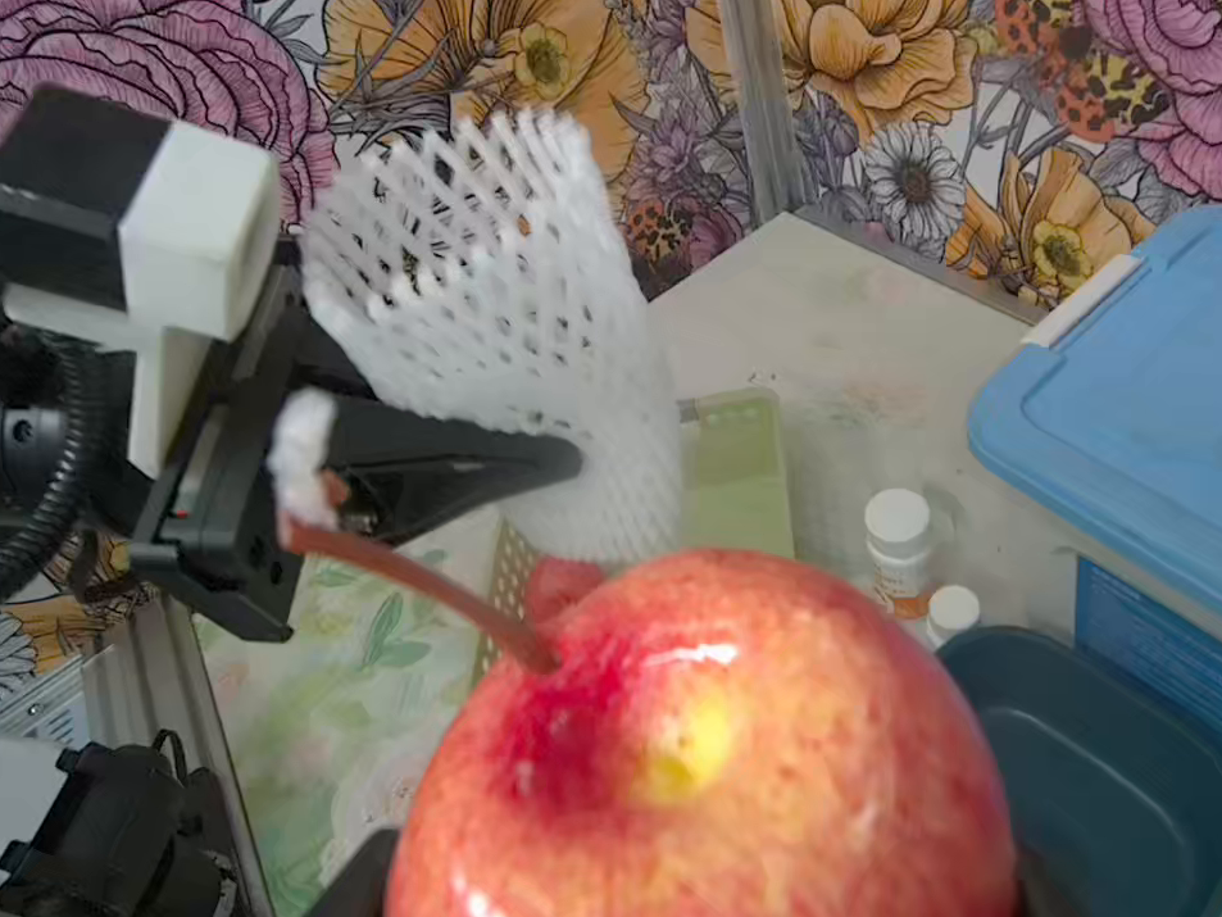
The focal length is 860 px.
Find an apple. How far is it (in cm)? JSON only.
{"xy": [699, 884], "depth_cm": 6.9}
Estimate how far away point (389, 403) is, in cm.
23.7
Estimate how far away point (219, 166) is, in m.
0.179
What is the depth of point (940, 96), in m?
0.770
